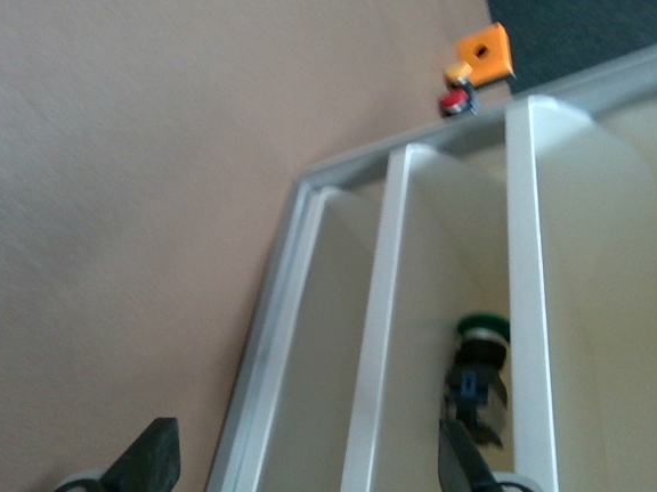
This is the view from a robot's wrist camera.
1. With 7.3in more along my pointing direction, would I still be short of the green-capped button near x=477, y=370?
no
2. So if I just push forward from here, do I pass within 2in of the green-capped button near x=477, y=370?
no
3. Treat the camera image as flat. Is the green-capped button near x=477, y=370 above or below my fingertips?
above
